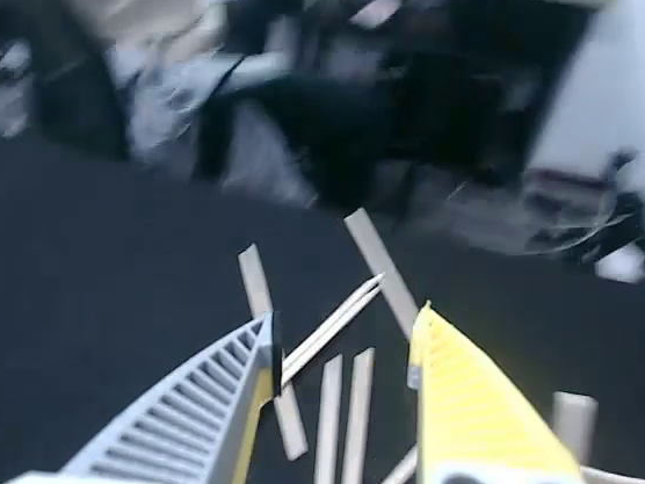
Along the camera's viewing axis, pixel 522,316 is 450 millimeters out.
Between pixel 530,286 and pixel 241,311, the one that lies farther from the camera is pixel 530,286.
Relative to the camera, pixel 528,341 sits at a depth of 432 millimeters.
